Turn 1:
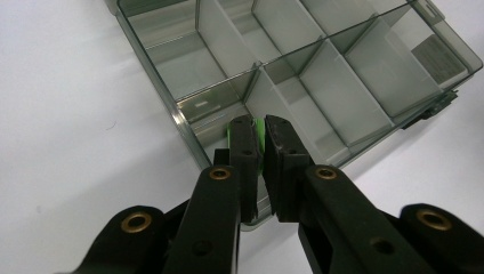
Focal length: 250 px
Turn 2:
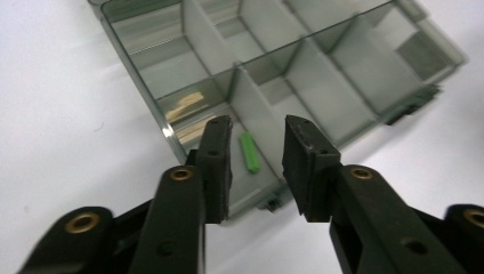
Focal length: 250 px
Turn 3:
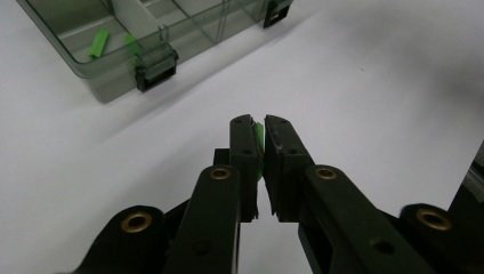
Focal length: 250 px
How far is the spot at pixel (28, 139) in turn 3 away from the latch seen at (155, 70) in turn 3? It comes to 80 mm.
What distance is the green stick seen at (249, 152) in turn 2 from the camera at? It's roughly 152 mm from the lens.
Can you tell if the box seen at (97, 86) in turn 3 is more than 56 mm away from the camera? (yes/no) Yes
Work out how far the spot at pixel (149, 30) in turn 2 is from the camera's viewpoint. I'd say 169 mm.
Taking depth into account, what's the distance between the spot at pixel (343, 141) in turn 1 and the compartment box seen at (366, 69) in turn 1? Roughly 60 mm.
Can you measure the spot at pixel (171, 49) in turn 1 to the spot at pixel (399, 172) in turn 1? The distance is about 179 mm.
